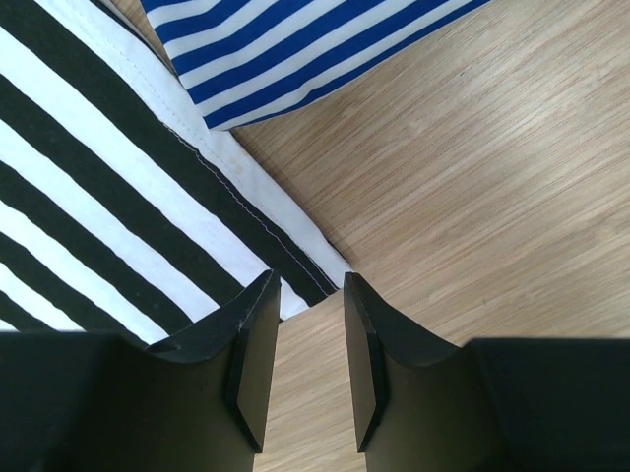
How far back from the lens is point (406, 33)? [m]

Maybe 0.117 m.

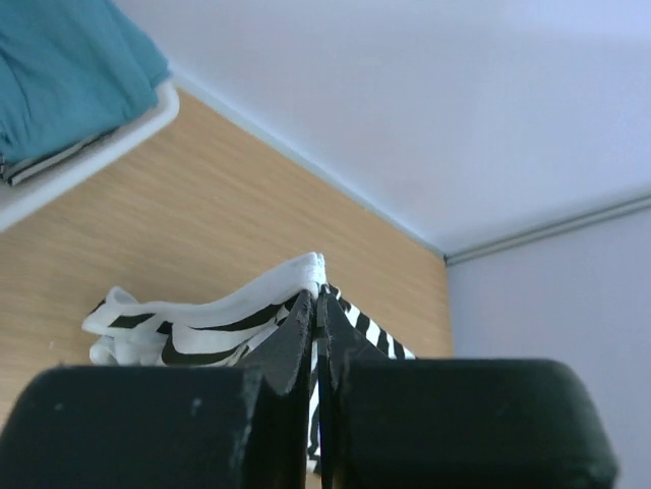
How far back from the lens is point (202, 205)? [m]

Maybe 0.568 m.

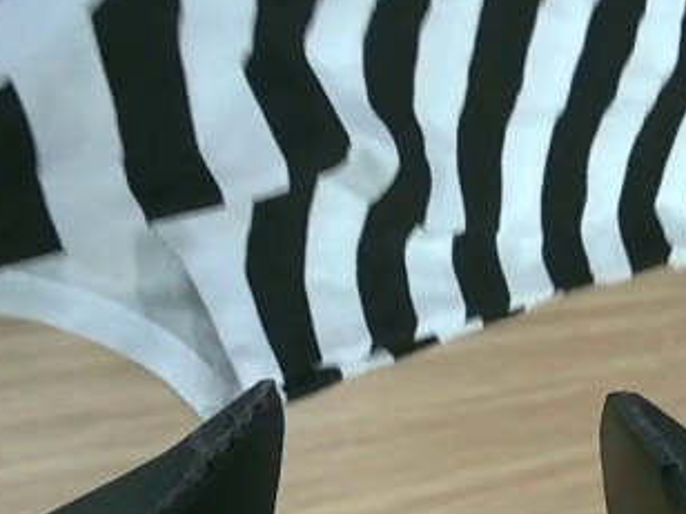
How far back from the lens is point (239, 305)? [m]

Maybe 0.256 m.

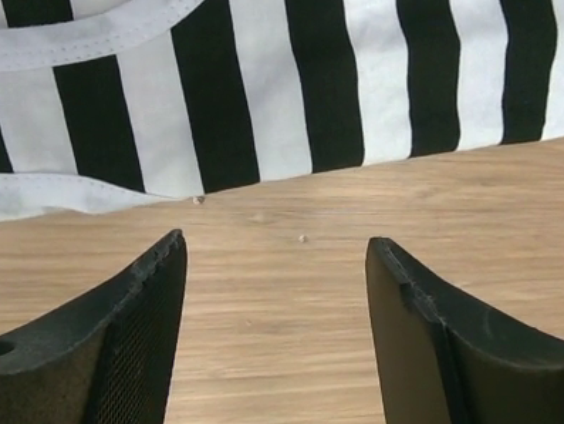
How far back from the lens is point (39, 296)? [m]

Maybe 0.210 m.

